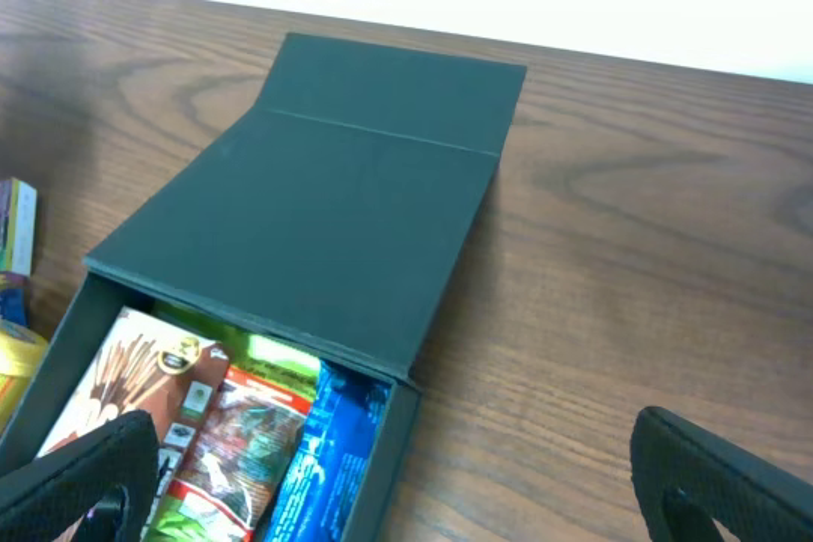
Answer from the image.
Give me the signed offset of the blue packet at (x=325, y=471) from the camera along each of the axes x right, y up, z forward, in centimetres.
(-3.2, -10.8, 25.8)
